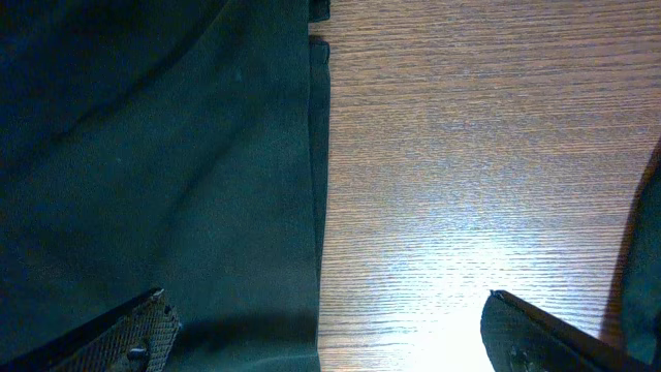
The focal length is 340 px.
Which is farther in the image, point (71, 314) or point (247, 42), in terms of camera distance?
point (71, 314)

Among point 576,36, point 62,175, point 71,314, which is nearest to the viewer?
point 576,36

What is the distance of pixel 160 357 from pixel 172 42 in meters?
0.186

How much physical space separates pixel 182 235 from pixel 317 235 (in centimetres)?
9.4

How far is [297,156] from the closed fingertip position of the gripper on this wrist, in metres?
0.134

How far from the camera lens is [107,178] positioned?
0.736ft

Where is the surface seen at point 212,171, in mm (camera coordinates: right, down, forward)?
(-76, -9, 221)

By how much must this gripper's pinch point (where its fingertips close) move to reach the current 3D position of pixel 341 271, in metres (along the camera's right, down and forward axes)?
(0.010, 0.025, 0.137)

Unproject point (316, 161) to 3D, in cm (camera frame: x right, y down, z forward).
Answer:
(-0.7, -1.5, 21.8)

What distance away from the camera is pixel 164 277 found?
0.237 meters

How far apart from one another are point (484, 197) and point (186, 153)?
19.8 cm

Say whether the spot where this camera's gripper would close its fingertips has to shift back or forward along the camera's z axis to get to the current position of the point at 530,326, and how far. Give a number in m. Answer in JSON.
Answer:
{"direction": "back", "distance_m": 0.021}

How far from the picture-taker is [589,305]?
228mm

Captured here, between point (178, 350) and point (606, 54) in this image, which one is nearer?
point (606, 54)

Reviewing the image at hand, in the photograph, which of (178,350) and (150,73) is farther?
(178,350)

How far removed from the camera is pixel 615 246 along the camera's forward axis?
0.220 meters

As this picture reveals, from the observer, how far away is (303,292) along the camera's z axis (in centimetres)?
23.4

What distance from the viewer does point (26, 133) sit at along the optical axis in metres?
0.224

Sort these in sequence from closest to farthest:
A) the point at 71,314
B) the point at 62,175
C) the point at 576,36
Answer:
the point at 576,36 < the point at 62,175 < the point at 71,314

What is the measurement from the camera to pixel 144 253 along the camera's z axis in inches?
9.23

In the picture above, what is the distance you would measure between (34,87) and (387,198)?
0.244 metres

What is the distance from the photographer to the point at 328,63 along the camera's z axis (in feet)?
0.685

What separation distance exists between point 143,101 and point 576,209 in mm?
290

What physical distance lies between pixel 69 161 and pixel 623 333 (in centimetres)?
39.2

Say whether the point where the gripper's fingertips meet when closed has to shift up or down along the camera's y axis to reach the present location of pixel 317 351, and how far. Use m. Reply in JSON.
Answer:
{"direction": "down", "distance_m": 0.086}

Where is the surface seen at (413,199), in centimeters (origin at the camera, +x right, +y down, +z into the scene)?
(5.7, 1.0, 22.1)

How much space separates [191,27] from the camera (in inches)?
8.04
